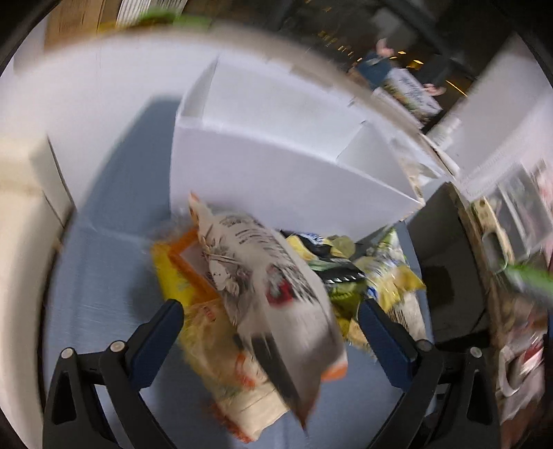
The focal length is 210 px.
How much distance lies between the surface at <97, 240> and the white divided box at <277, 162>, point to point? Answer in m. Leave out the unit.

0.195

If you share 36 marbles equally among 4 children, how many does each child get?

Each child gets 9 marbles.

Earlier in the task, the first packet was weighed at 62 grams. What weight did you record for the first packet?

62 grams.

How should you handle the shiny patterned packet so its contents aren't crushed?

Grip it gently, without squeezing hard.

Give me the direct distance from the surface at <248, 154> to the surface at <150, 306>. Answer in m. Leave out the unit.

0.157

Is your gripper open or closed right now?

It's open.

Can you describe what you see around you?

Several colourful, shiny packets are piled on a dark bluish-grey surface, beside an open white box. Two black gripper fingers reach in from the bottom of the view. The background is blurry, with more things out to the right.

